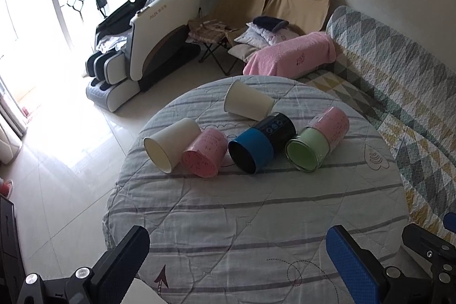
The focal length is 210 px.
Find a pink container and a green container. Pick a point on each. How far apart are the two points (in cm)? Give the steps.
Pink container: pixel (203, 157), depth ≈ 31.6 cm
Green container: pixel (307, 151), depth ≈ 32.8 cm
Difference in the image plane ≈ 16.3 cm
Depth difference = 32.8 - 31.6 = 1.2 cm
Total distance = √(difference in the image plane² + depth difference²) = √(16.3² + 1.2²) = 16.3 cm
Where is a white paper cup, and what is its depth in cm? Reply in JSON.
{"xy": [164, 148], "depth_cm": 31.8}
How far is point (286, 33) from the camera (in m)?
1.260
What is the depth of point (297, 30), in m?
1.320
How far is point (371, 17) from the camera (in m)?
0.909
